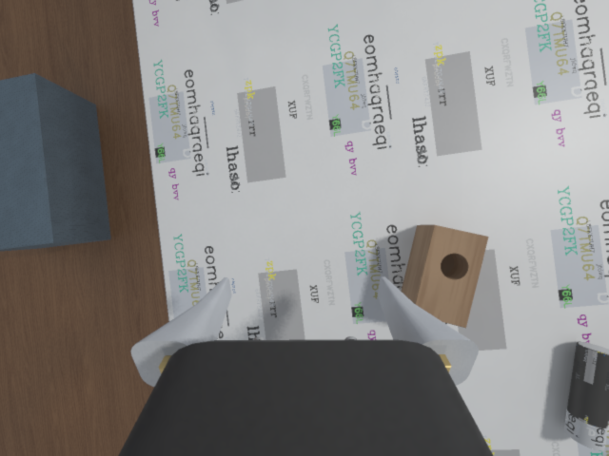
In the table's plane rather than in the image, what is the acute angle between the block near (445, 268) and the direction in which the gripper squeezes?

77 deg.

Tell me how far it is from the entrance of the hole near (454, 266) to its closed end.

2.1 centimetres.

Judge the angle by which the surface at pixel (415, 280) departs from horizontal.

89 deg.

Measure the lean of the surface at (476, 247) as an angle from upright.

90 deg.

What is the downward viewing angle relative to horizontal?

84 deg.

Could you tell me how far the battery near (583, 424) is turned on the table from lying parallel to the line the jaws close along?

83 deg.

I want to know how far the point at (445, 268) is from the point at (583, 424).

14.7 centimetres.

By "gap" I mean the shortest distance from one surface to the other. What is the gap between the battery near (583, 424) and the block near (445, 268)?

9.6 centimetres.

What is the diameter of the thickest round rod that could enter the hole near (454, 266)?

1.8 centimetres.

